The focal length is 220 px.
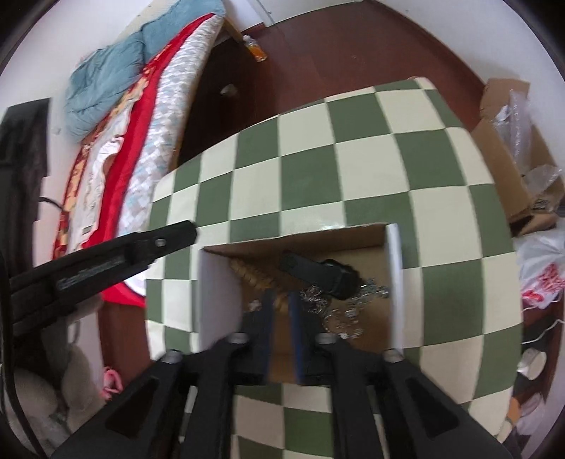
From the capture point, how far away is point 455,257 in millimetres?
164

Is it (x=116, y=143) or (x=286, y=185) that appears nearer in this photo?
(x=286, y=185)

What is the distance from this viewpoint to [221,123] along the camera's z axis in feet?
3.433

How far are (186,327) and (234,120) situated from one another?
3.458 ft

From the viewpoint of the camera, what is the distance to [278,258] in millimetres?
244

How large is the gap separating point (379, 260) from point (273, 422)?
0.234 metres

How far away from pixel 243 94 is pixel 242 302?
121.8 cm

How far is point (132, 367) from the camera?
3.374ft

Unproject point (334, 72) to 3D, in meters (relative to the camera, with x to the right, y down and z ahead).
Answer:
(0.264, -0.821, 0.808)

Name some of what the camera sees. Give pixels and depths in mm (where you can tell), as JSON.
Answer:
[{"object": "wooden bead bracelet", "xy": [253, 277]}, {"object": "green-and-cream checkered table", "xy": [371, 155], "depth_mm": 222}, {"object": "shallow cardboard box", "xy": [216, 293], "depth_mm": 218}]

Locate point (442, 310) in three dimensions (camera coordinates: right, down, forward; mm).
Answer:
(157, 69, 160)

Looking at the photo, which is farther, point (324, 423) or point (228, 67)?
point (228, 67)

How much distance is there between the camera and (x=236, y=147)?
1.038 ft

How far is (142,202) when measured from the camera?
427 millimetres

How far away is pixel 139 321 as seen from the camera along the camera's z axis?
1028mm

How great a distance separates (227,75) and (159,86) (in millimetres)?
869

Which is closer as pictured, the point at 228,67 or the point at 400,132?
the point at 400,132

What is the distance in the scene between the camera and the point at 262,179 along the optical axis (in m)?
0.279
